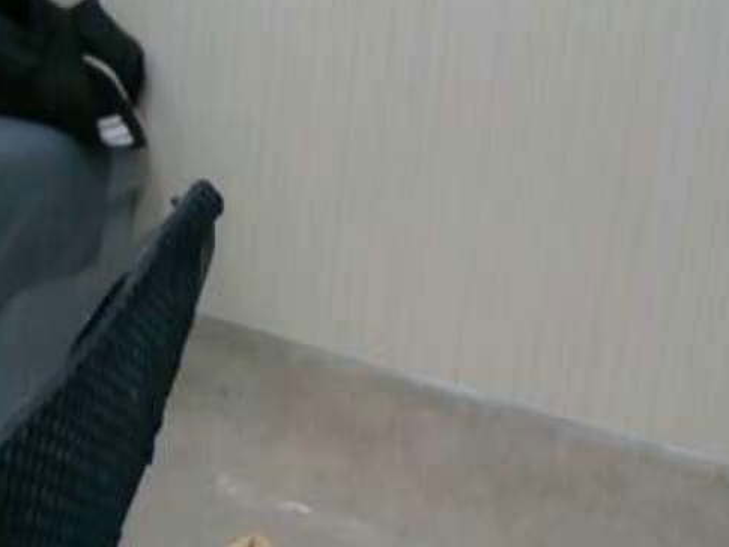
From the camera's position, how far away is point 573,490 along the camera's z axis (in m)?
1.158

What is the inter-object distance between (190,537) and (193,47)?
0.704 metres

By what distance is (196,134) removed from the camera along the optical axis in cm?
142.5

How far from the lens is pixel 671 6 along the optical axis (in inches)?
45.59

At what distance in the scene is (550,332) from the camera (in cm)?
131.4

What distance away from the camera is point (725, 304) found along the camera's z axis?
121.9cm

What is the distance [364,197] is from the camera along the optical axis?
4.469 feet

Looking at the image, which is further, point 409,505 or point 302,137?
point 302,137

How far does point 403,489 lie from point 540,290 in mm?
390

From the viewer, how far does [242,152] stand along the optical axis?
4.617 feet

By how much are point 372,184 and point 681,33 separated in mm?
572

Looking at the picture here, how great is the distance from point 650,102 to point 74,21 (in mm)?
995

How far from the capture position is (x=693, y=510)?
1.147 metres

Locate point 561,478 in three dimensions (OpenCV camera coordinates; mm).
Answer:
(322, 252, 1180)

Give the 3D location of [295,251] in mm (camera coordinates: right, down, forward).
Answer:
(-122, -30, 1418)

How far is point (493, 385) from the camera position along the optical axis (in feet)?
4.469

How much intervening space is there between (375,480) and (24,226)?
56.7cm

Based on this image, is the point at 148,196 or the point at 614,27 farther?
the point at 148,196

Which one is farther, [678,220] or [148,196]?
[148,196]

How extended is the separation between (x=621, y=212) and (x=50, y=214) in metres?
0.908

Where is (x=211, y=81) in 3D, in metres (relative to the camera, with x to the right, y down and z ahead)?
(-0.271, -0.261, 1.397)
